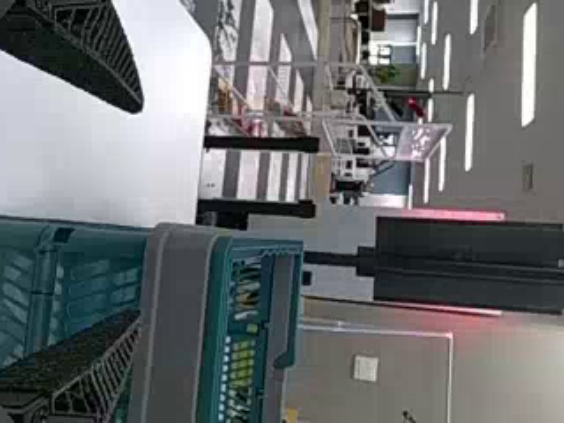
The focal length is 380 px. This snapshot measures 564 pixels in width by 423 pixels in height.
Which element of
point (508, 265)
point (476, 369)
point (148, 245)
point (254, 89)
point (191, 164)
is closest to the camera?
point (148, 245)

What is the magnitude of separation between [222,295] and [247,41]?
3555mm

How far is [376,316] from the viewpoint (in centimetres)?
215.6

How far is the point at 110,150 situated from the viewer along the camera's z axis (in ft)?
1.690

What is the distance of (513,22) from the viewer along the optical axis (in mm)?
4646

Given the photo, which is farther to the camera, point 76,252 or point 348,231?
point 348,231

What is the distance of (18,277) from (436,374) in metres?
2.196

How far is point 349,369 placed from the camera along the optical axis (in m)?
2.156

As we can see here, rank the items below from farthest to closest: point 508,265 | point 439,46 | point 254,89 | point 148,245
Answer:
point 439,46
point 254,89
point 508,265
point 148,245

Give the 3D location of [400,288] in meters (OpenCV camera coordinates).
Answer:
(0.467, 0.301, 1.481)

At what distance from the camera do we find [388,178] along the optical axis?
616.1 centimetres

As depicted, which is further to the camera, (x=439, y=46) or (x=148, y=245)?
(x=439, y=46)

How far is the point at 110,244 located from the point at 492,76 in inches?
229.83

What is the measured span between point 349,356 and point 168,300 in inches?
82.76

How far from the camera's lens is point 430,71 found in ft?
20.556

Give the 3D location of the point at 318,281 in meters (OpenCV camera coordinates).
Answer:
(0.217, 0.414, 2.269)

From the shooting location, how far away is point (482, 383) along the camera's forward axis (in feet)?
6.495

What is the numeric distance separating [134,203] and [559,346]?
7.364 ft

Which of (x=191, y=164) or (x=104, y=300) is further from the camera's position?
(x=191, y=164)

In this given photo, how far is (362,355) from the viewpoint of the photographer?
2.148 m

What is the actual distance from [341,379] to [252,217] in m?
1.100

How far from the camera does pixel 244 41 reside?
336.5 cm

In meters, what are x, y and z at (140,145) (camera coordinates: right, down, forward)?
(-0.212, -0.099, 0.579)
